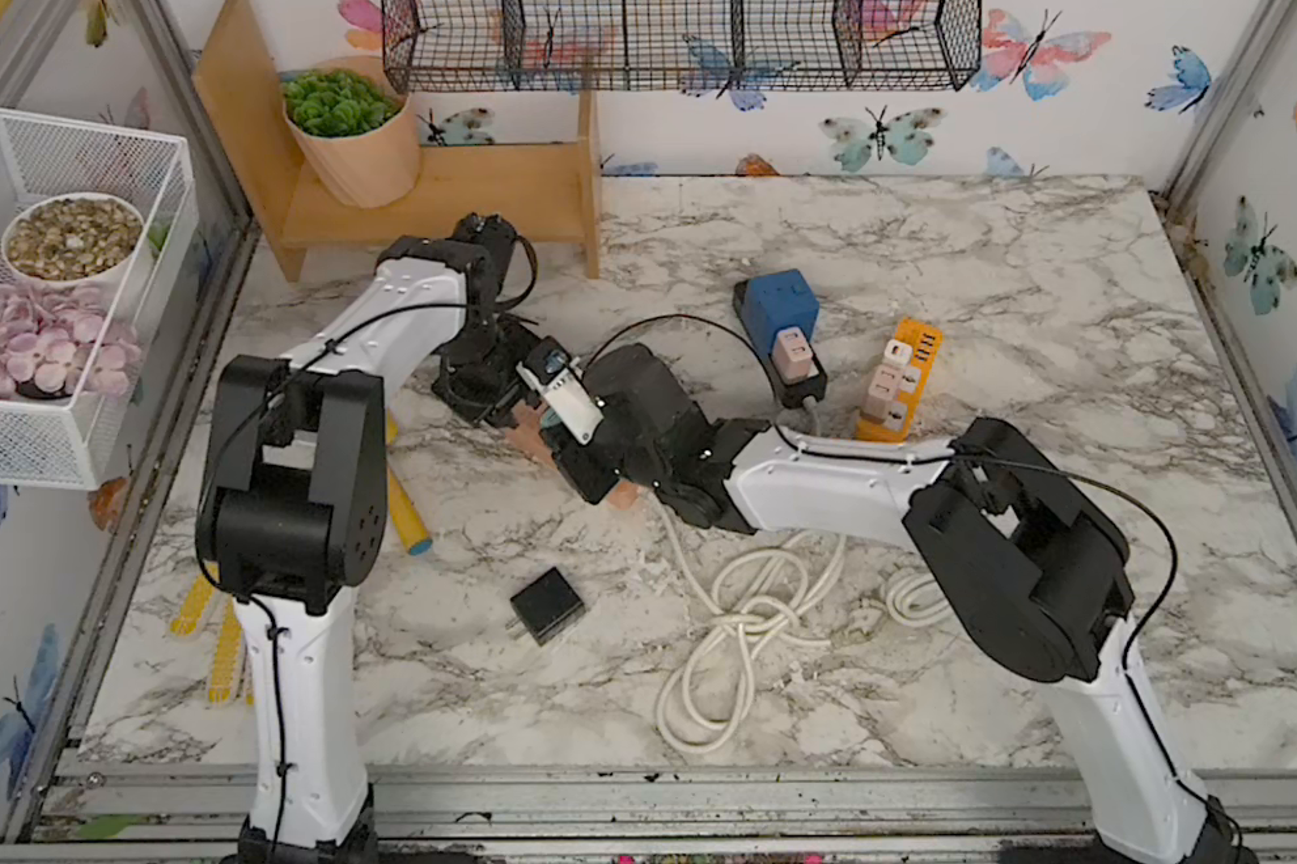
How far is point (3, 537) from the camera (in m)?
0.84
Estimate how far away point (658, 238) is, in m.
1.19
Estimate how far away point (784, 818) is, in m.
0.82
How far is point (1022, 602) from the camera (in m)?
0.54
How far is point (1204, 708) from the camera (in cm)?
85.1
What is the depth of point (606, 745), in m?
0.83
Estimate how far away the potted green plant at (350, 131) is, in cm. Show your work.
True size ~ 16.5 cm
Opposite edges: (350, 55), (350, 207)
Apparent size = 207 - 55 = 152 px
Focal length ~ 990 px
Distance = focal length * true size / apparent size = 990 * 16.5 / 152 = 107.5 cm
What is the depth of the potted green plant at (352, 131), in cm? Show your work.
True size ~ 13.9 cm
Opposite edges: (285, 131), (419, 131)
Apparent size = 419 - 285 = 134 px
Distance = focal length * true size / apparent size = 990 * 13.9 / 134 = 102.7 cm
